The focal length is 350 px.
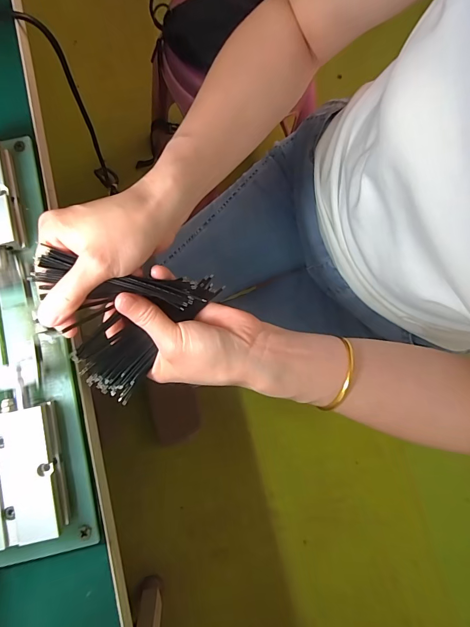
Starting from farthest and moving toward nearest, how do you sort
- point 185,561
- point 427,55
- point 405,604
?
point 405,604 → point 185,561 → point 427,55

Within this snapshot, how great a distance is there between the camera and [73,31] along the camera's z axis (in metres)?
0.96

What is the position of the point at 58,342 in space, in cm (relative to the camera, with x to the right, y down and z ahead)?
(-12.1, 1.8, 22.2)

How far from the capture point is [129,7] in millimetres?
1039

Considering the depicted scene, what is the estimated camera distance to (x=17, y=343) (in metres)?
0.22

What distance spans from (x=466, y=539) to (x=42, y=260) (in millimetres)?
1293

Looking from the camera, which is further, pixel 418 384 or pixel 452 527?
pixel 452 527

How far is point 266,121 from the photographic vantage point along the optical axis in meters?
0.28

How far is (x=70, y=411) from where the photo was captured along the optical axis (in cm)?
22.0

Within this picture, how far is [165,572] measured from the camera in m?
0.91

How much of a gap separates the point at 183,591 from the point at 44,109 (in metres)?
1.22

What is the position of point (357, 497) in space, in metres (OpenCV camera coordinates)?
(0.319, 0.490, 1.032)

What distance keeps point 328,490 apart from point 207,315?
94.1 cm

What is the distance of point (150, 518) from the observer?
0.92 meters

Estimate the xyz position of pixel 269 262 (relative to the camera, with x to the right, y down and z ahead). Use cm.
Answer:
(4.4, -7.7, 49.6)

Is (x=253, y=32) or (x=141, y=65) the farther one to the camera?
(x=141, y=65)

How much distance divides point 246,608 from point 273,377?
100.7 cm

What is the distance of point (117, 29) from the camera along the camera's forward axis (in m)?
1.03

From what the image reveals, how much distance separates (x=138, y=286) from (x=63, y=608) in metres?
0.44

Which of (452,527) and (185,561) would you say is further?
(452,527)

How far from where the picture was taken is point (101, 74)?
1.01 meters

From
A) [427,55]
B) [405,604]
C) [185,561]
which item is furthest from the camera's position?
[405,604]

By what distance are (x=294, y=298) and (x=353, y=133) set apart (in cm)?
21.6
